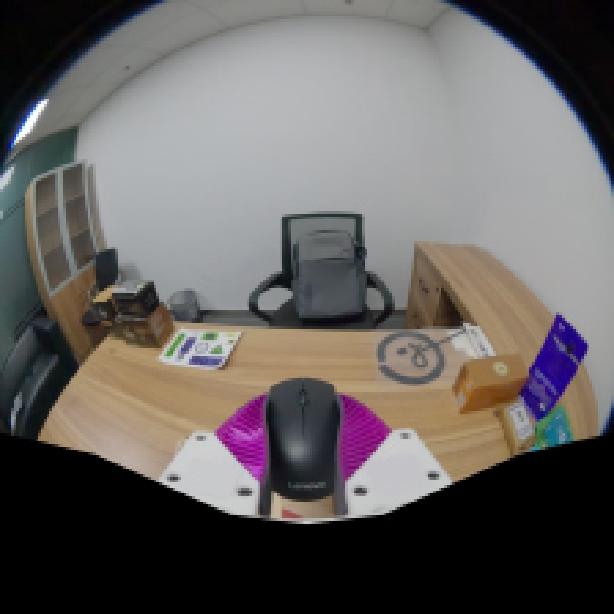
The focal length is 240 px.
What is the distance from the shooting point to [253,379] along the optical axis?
0.470 metres

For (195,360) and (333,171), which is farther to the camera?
(333,171)

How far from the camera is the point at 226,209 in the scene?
1.545 m

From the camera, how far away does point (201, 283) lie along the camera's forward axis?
189.4cm

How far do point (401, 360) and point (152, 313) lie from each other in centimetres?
61.0

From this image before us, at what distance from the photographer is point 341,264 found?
1087 mm

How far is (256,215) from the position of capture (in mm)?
1554

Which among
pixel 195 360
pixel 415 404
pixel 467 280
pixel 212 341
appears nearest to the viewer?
pixel 415 404

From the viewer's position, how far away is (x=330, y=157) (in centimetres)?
129.1

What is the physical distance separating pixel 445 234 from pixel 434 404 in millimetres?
1452

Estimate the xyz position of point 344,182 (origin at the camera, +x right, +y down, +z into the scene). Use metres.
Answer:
(0.232, -0.783, 1.368)

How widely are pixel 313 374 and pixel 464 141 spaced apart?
1683 mm

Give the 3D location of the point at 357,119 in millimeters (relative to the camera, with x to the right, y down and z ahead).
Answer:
(312, -1157, 1122)

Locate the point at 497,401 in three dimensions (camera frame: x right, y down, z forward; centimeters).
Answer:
(36.8, 18.5, 32.0)

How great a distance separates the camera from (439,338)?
519mm

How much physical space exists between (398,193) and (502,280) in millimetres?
892

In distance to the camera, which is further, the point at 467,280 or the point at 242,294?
the point at 242,294

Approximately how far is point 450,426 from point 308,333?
1.287 feet

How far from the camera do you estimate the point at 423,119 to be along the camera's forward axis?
3.375ft

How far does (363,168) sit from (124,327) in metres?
1.482

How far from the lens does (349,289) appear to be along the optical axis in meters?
1.070

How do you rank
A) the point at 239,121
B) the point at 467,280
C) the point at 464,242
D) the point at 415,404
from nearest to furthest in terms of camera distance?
the point at 415,404
the point at 467,280
the point at 239,121
the point at 464,242

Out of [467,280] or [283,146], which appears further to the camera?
[283,146]
